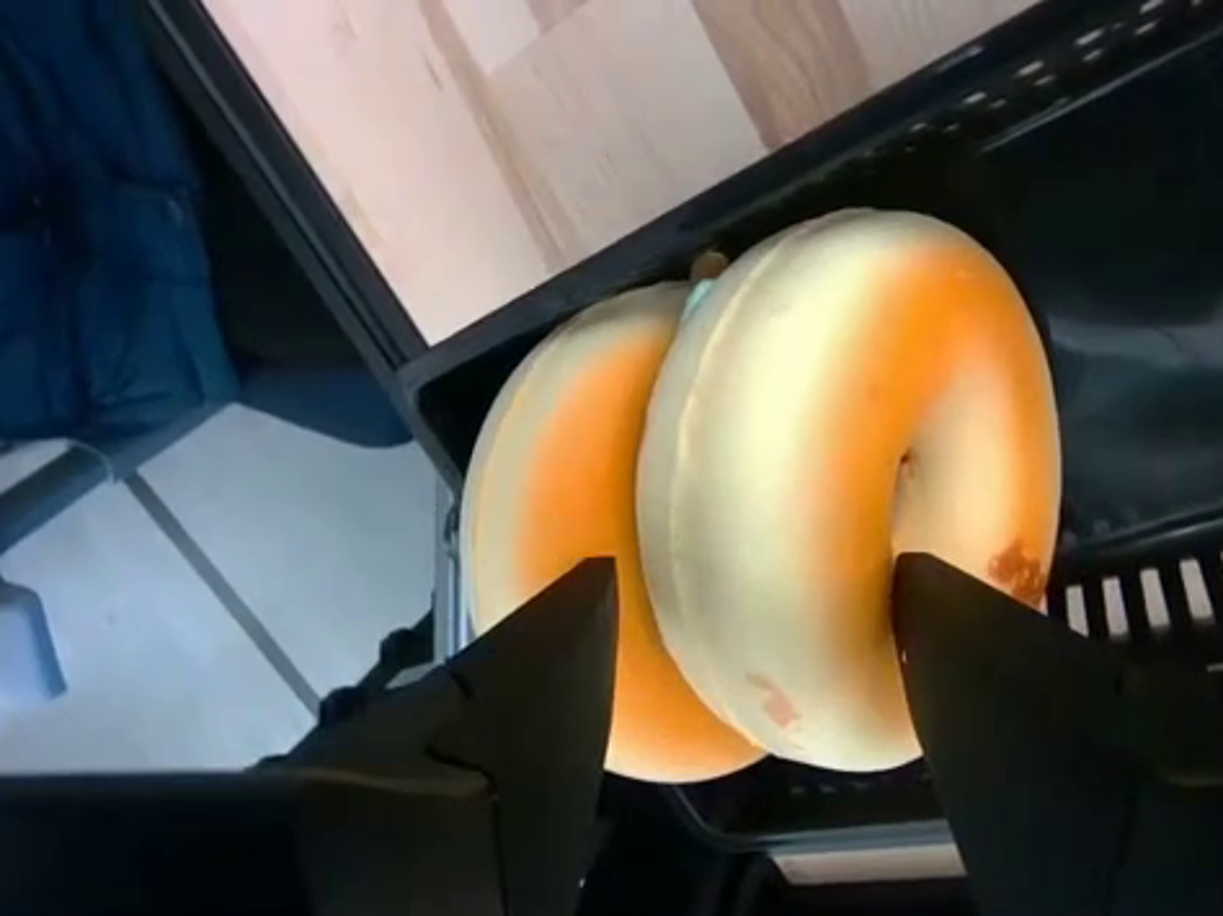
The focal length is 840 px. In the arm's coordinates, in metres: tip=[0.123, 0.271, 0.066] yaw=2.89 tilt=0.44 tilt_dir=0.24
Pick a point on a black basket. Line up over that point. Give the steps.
Black basket: at (1213, 388)
Spot straight below the gripper: (773, 605)
Error right in the image ≈ 0.057 m
Error up in the image ≈ 0.005 m
Image right, in the arm's axes = (cos(yaw), sin(yaw)) = (cos(2.89), sin(2.89)) = (-0.969, 0.249)
Image up, in the arm's axes = (-sin(yaw), cos(yaw)) = (-0.249, -0.969)
Move = error right * image right + error up * image up = 0.057 * (-0.969, 0.249) + 0.005 * (-0.249, -0.969) = (-0.056, 0.009) m
Target = tip + move = (0.123, 0.271) + (-0.056, 0.009) = (0.067, 0.280) m
Distance to move = sqrt((-0.056)^2 + 0.009^2) = 0.057 m
Lined up to begin with (within 0.02 m)? 0.057 >= 0.02, so no
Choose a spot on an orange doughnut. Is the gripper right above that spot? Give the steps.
Orange doughnut: at (868, 491)
Spot straight below the gripper: (773, 605)
Error right in the image ≈ 0.009 m
Error up in the image ≈ 0.014 m
Image right, in the arm's axes = (cos(yaw), sin(yaw)) = (cos(2.89), sin(2.89)) = (-0.969, 0.249)
Image up, in the arm's axes = (-sin(yaw), cos(yaw)) = (-0.249, -0.969)
Move = error right * image right + error up * image up = 0.009 * (-0.969, 0.249) + 0.014 * (-0.249, -0.969) = (-0.012, -0.011) m
Target = tip + move = (0.123, 0.271) + (-0.012, -0.011) = (0.111, 0.260) m
Distance to move = sqrt((-0.012)^2 + (-0.011)^2) = 0.016 m
Lined up (within 0.02 m)? 0.016 < 0.02, so yes
